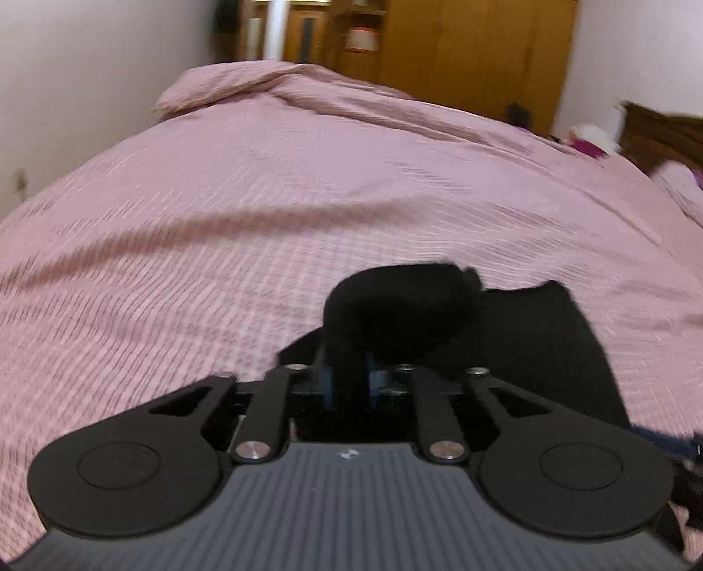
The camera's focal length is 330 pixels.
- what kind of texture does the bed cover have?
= It has a fine ribbed texture with rows of thin lines running across it.
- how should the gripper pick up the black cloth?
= Pinch a raised fold of it and lift slowly so it doesn't drag the bed cover along.
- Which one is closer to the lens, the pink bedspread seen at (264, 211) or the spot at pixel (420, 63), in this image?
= pink bedspread seen at (264, 211)
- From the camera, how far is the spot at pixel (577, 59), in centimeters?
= 183.2
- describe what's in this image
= A gripper is over a bed with a pink cover, with some bunched-up black fabric in front of it and wooden furniture in the background.
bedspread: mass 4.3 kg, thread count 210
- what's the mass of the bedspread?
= 4.3 kg
